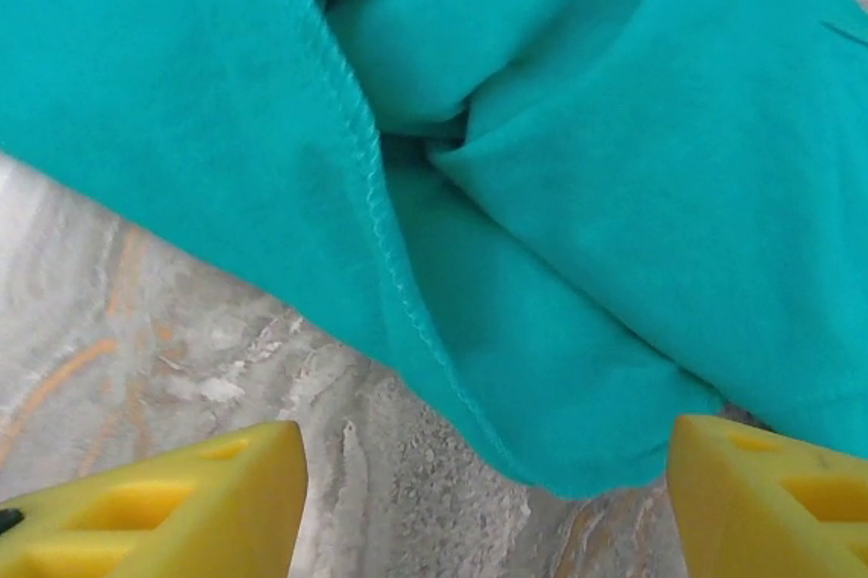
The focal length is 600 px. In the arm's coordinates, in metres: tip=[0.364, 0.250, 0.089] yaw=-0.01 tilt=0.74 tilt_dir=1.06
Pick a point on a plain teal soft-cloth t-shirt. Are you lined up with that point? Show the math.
Plain teal soft-cloth t-shirt: pixel (544, 122)
Where the gripper would land if lowered vertically: (378, 403)
Error right in the image: about 0.029 m
Error up in the image: about 0.068 m
Image right, in the arm's axes = (cos(yaw), sin(yaw)) = (cos(-0.01), sin(-0.01)) = (1.000, -0.010)
Image up, in the arm's axes = (-sin(yaw), cos(yaw)) = (0.010, 1.000)
Move = error right * image right + error up * image up = 0.029 * (1.000, -0.010) + 0.068 * (0.010, 1.000) = (0.030, 0.068) m
New position = tip + move = (0.364, 0.250) + (0.030, 0.068) = (0.394, 0.318) m
Distance to move = sqrt(0.030^2 + 0.068^2) = 0.074 m
Lined up (within 0.02 m)? 0.074 >= 0.02, so no
